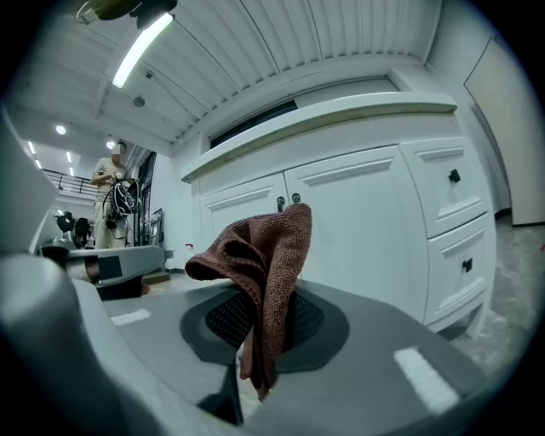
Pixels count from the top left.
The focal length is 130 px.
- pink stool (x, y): Not in view.
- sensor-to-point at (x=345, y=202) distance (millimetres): 250
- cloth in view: True.
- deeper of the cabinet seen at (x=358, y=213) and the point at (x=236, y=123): point at (x=236, y=123)
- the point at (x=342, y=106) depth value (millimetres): 227
